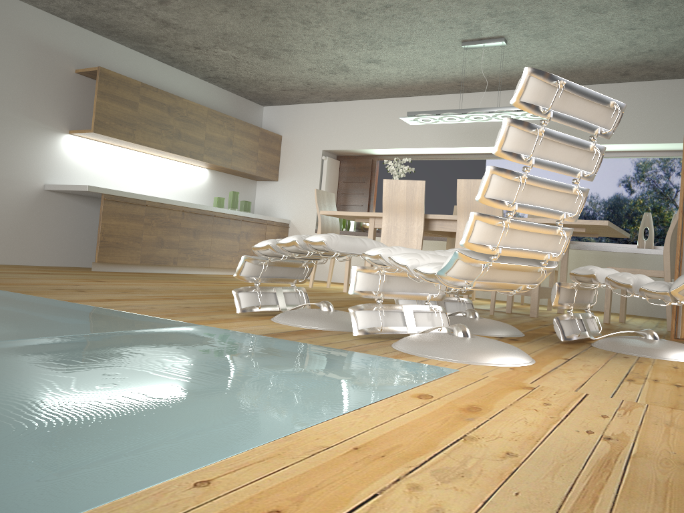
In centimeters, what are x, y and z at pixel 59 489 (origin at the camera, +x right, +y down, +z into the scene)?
(-36, 32, 76)

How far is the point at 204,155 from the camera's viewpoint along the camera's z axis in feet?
23.4

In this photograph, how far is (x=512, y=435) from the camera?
119cm

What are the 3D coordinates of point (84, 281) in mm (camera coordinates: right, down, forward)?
(-1866, 310, 4290)

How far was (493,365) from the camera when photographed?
2047mm

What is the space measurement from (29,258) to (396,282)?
4.51 metres

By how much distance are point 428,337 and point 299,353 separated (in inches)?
21.7

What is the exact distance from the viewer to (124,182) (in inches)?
261

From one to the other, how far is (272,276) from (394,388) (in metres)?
1.62

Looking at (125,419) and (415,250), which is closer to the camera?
(125,419)

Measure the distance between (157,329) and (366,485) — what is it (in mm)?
1544

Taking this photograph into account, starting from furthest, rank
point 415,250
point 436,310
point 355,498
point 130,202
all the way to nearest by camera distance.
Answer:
point 130,202 → point 436,310 → point 415,250 → point 355,498

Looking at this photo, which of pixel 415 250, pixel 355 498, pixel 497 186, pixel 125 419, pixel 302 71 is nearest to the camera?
pixel 355 498

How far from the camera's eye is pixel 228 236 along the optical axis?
7223 mm

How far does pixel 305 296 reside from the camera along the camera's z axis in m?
3.30

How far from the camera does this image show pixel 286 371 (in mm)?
1649

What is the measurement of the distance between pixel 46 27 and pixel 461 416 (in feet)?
19.4

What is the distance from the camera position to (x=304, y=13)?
206 inches

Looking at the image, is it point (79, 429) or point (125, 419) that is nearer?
point (79, 429)

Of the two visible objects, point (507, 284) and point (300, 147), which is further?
point (300, 147)

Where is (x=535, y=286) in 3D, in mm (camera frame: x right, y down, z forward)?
(741, 185, 2270)

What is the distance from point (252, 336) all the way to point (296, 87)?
5.78m

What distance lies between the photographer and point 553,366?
216 cm
